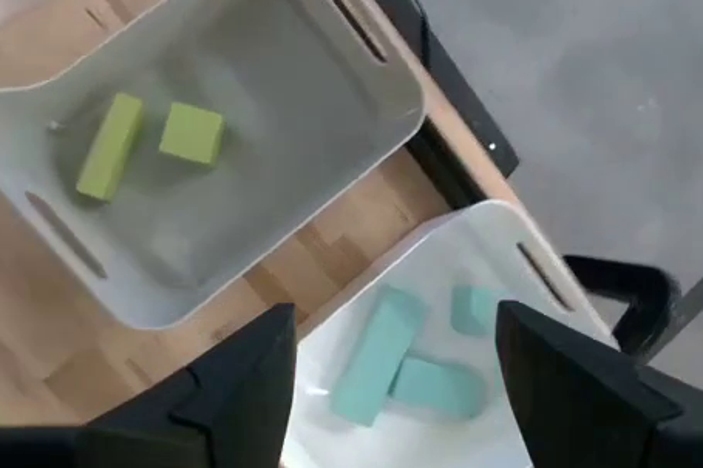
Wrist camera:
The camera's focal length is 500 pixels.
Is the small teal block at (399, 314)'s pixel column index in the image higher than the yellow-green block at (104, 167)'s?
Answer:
yes
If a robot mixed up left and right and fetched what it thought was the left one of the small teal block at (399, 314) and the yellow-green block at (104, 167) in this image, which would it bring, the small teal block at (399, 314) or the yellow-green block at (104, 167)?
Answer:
the small teal block
